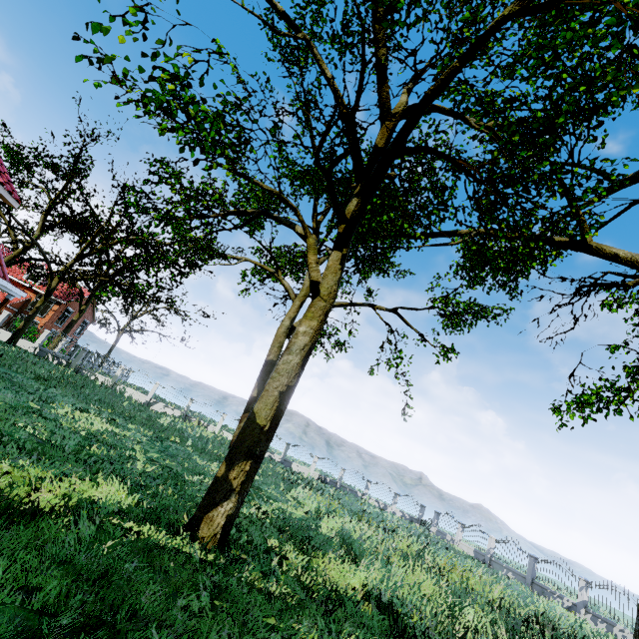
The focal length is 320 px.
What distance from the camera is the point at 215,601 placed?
432 centimetres

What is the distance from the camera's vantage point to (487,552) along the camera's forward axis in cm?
2400

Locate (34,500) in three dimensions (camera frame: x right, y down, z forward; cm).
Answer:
(-406, 258, 455)

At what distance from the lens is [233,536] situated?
22.6 feet

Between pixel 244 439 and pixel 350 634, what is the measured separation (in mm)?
3585

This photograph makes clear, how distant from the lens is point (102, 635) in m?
2.97

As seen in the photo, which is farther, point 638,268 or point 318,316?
point 638,268

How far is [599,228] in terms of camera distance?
13938 mm

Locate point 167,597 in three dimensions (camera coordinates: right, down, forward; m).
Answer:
(-1.88, 3.44, 3.95)

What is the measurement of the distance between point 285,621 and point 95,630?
2.48 meters

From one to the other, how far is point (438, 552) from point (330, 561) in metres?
13.6

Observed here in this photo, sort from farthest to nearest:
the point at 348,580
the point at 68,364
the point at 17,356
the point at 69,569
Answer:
the point at 68,364, the point at 17,356, the point at 348,580, the point at 69,569

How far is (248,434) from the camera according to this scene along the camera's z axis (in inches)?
268

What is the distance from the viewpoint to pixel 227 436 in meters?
28.5

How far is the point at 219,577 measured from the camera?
4.67 m

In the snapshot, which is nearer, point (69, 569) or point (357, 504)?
point (69, 569)

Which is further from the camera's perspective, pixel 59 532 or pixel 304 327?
pixel 304 327

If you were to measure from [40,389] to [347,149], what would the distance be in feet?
50.0

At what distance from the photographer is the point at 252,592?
4684mm

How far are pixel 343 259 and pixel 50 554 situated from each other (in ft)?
27.2

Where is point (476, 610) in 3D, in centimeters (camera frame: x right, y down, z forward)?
(458, 848, 931)

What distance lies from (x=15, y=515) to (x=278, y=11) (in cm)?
1534

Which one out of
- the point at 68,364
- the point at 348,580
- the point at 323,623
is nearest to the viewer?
the point at 323,623
